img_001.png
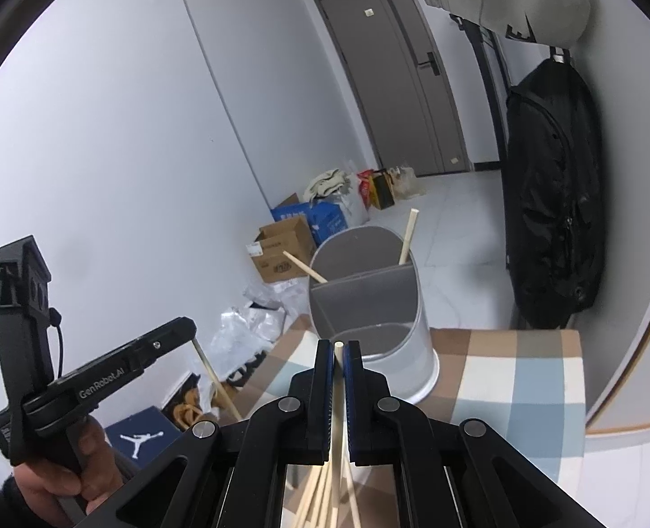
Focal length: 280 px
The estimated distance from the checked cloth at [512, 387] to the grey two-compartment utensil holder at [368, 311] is 19 cm.
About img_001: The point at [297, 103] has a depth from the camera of 167 cm.
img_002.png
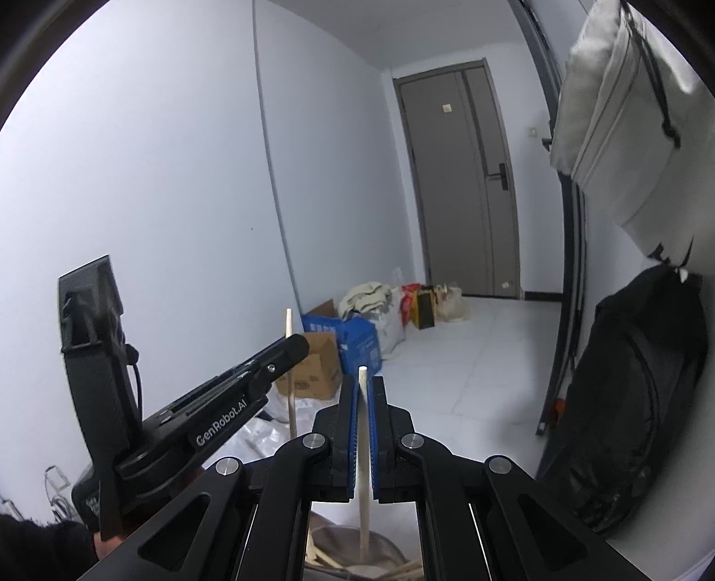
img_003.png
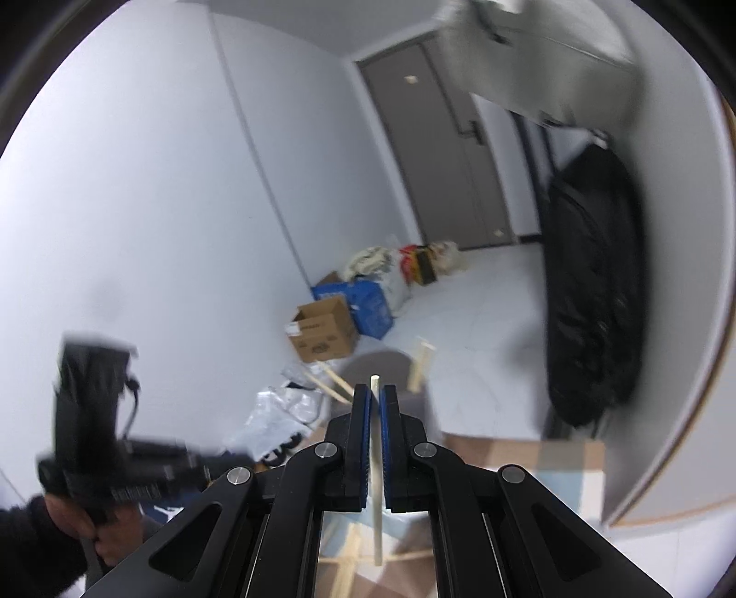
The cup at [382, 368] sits 30 cm from the camera.
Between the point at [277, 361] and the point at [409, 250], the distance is 119 cm.
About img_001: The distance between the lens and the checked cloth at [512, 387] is 23 cm.
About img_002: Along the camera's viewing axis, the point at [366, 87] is 181 cm out.
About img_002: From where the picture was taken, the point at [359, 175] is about 176 cm away.
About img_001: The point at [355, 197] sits 162 cm from the camera.
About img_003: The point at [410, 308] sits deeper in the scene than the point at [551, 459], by 148 cm.
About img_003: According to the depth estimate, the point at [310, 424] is 109 cm from the camera.
